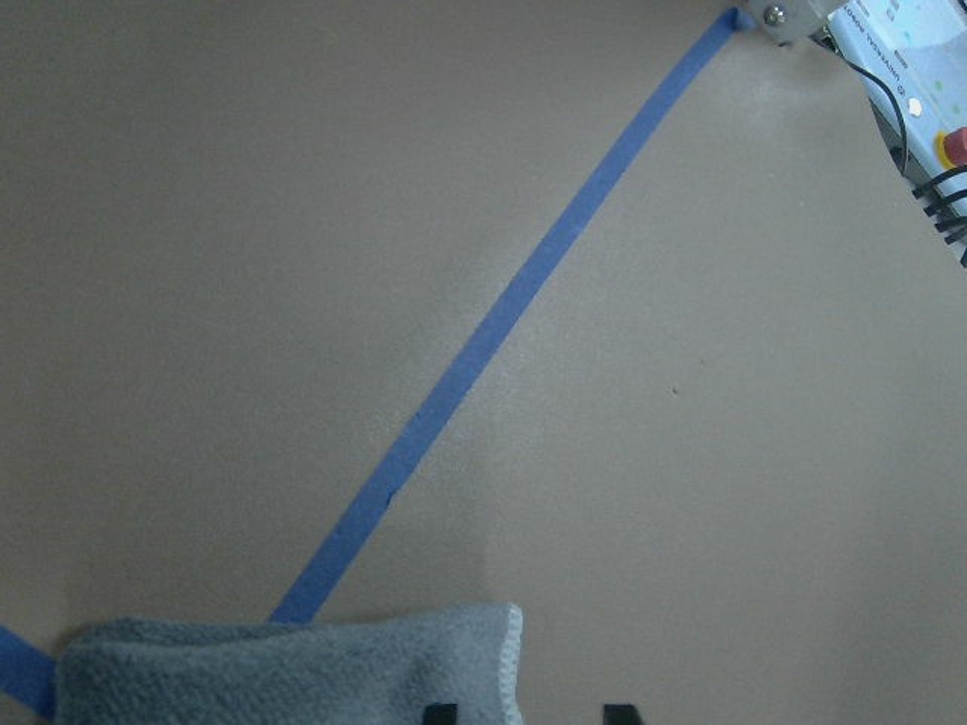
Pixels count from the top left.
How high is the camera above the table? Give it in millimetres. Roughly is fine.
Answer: 198 millimetres.
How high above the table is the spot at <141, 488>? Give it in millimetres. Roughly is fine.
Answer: 0 millimetres.
